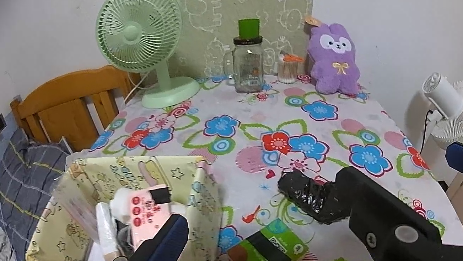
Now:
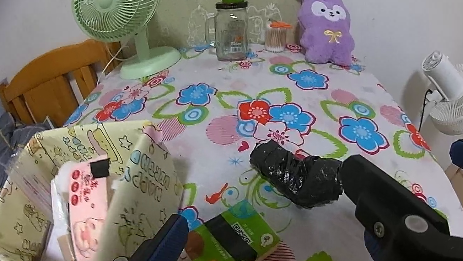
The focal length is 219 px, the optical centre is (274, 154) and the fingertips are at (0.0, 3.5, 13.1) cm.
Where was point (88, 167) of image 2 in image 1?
[148, 194]
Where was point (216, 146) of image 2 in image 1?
[246, 174]
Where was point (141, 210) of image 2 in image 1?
[202, 228]
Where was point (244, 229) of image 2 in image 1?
[280, 241]
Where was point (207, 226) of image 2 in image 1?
[249, 240]
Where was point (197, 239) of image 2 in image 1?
[240, 251]
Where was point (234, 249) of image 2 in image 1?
[273, 257]
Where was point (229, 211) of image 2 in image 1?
[266, 228]
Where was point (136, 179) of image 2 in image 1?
[199, 204]
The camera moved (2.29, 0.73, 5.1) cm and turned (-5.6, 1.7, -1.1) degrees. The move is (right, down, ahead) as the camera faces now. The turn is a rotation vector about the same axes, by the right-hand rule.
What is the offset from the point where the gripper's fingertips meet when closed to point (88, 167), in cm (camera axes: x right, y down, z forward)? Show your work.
In image 1: (148, 194)
Lens distortion: too large to triangulate
Estimated depth ~ 12.6 cm
Right of the camera ~ -14.8 cm
Down from the camera ~ 1.0 cm
Offset = (right, down, depth) - fingertips = (-14.8, 1.0, 12.6) - (0.0, 3.5, 13.1) = (-14.8, -2.5, -0.5) cm
Between the fingers? no
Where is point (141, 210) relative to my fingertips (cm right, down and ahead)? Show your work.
In image 1: (202, 228)
Lens distortion: too large to triangulate
Estimated depth ~ 12.6 cm
Right of the camera ~ -9.1 cm
Down from the camera ~ 3.8 cm
Offset = (right, down, depth) - fingertips = (-9.1, 3.8, 12.6) - (0.0, 3.5, 13.1) = (-9.1, 0.3, -0.5) cm
Between the fingers? no
